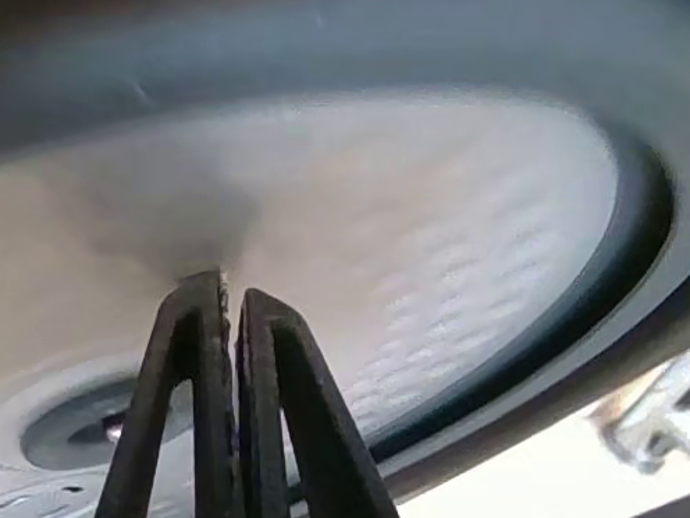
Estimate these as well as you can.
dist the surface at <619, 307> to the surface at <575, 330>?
About 1.4 centimetres

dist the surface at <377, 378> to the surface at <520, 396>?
About 5.5 centimetres

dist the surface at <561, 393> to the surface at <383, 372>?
About 6.3 centimetres

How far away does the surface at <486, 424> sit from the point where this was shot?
About 26.5 centimetres

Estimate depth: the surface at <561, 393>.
About 25.5 centimetres

